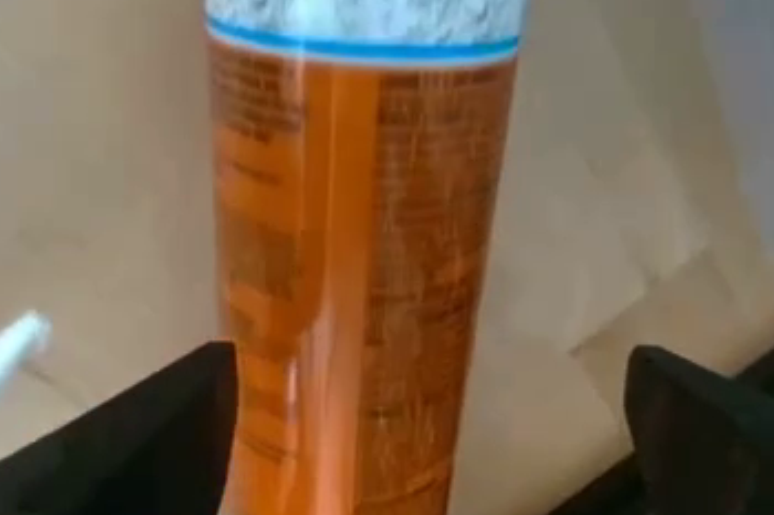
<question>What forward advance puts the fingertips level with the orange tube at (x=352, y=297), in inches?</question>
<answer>about 0.2 in</answer>
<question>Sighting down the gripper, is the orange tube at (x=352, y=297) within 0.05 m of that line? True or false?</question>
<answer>true</answer>
